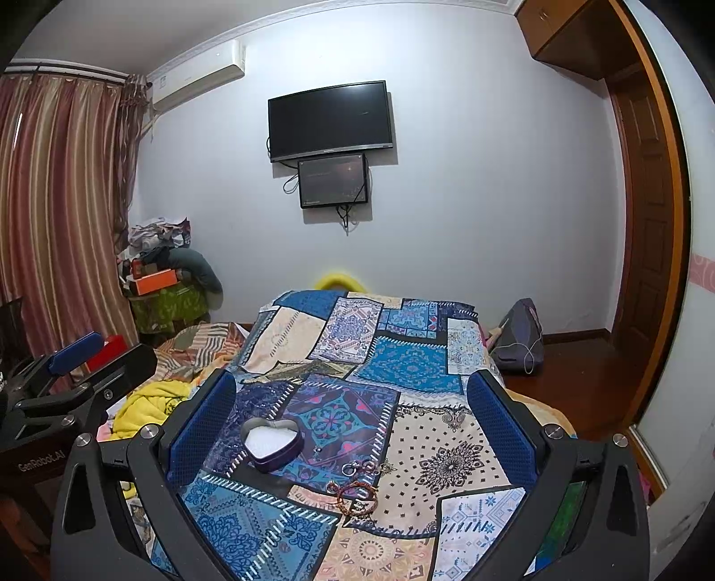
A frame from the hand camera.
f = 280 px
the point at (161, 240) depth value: 150.5 cm
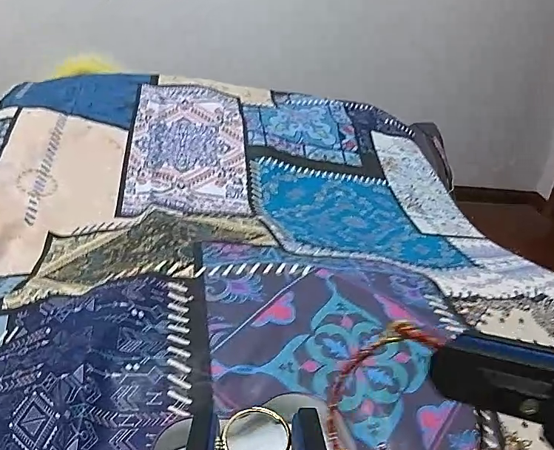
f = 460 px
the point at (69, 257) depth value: 41.2 cm
